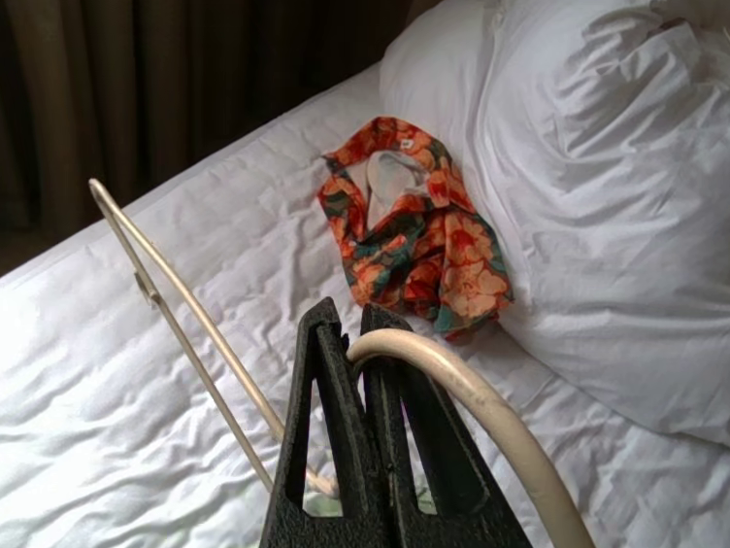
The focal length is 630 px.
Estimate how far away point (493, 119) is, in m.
0.998
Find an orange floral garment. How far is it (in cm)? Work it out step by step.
Pixel: (420, 260)
Endpoints: (342, 267), (469, 201)
Apparent size = √((469 − 342)² + (267 − 201)²) = 143 px
Physical size ≈ 22.4 cm
Depth = focal length × physical size / apparent size = 630 × 22.4 / 143 = 98.7 cm
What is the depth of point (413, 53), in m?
1.184
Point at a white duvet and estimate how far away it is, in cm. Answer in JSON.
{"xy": [11, 462], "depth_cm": 75.0}
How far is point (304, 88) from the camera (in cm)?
211.5
